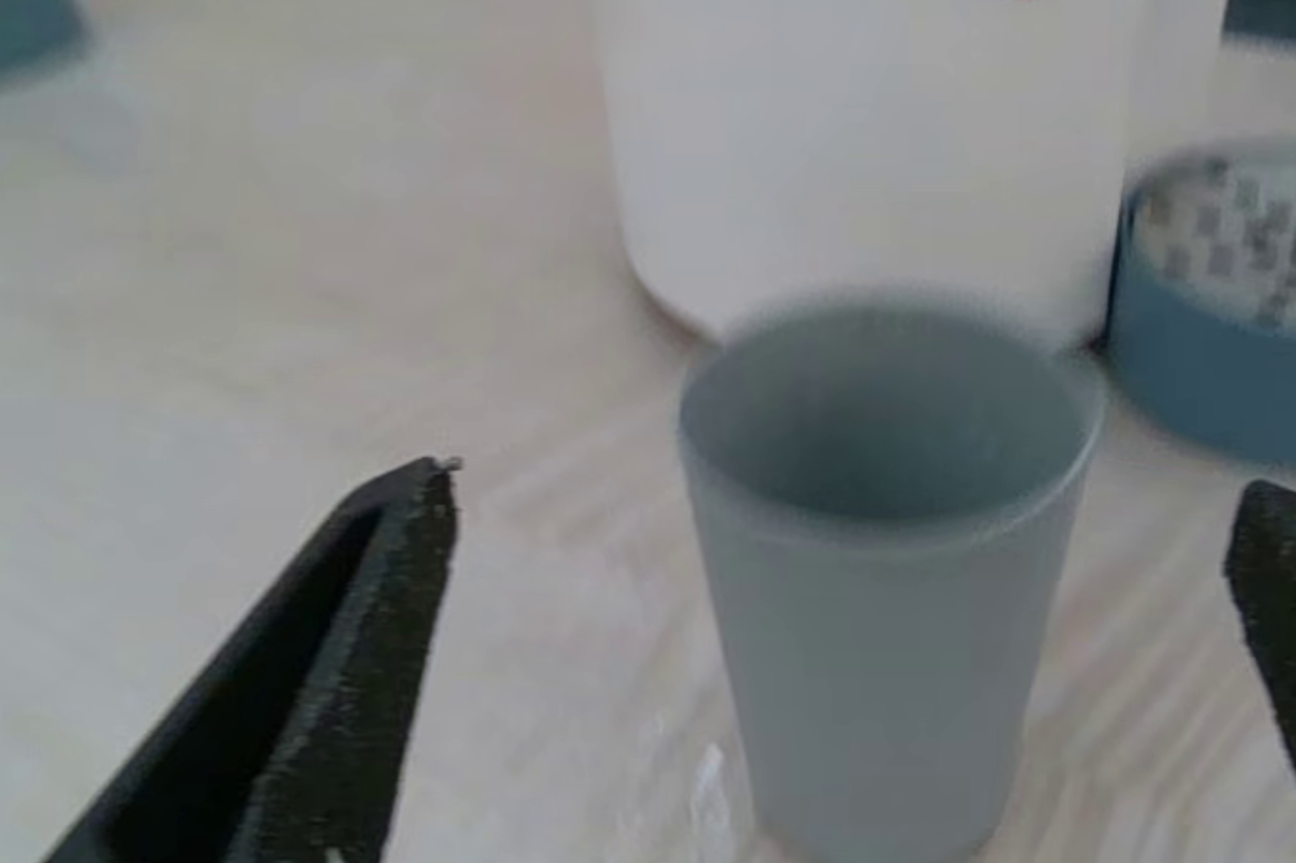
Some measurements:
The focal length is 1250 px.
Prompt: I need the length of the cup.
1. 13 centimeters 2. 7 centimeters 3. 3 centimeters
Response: 1. 13 centimeters

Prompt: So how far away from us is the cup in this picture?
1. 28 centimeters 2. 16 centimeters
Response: 1. 28 centimeters

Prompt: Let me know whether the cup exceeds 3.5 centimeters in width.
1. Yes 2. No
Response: 1. Yes

